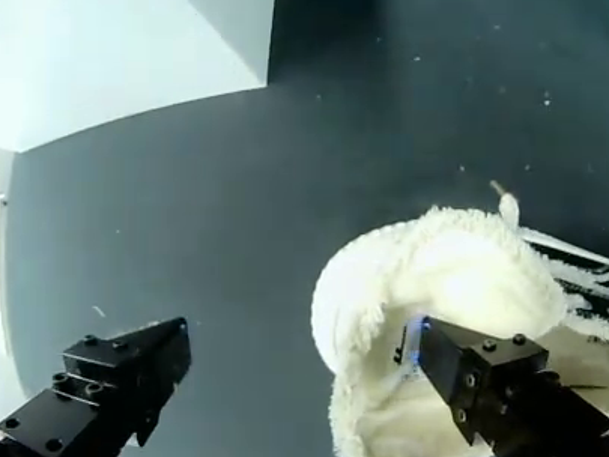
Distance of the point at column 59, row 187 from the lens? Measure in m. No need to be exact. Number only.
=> 0.26
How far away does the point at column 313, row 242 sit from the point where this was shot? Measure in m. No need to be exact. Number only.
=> 0.19
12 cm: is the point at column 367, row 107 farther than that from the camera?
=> yes
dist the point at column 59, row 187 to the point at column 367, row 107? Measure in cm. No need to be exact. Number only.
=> 31
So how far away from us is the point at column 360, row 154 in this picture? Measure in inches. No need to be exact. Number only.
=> 7
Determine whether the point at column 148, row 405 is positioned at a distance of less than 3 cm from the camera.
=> no
